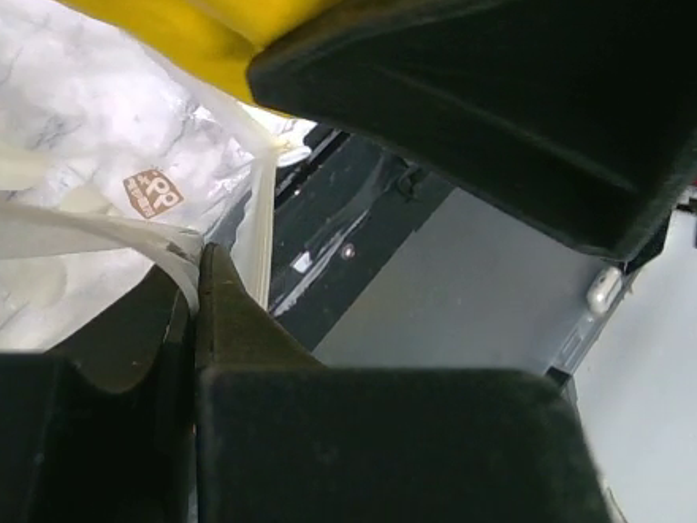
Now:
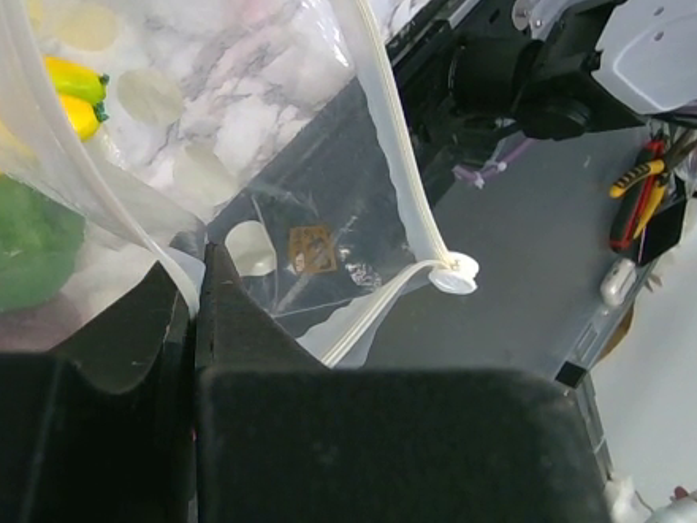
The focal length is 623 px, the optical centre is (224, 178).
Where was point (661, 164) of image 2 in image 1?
hidden
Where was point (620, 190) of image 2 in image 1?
hidden
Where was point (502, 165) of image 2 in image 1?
hidden
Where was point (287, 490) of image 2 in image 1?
on the gripper
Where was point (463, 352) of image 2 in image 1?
[454, 353]
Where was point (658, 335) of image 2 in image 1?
[628, 342]
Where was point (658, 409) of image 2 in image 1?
[625, 415]
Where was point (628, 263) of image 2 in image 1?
[614, 272]
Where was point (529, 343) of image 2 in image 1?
[517, 346]
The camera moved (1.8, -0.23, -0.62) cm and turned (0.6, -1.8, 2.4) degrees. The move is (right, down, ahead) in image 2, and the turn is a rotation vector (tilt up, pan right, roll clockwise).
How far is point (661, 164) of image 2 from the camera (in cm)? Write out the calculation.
Match in image 1: hidden, so can't triangulate
Depth by eye ≈ 75.0 cm
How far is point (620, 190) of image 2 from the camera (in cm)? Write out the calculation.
Match in image 1: hidden, so can't triangulate
Depth by eye ≈ 73.4 cm
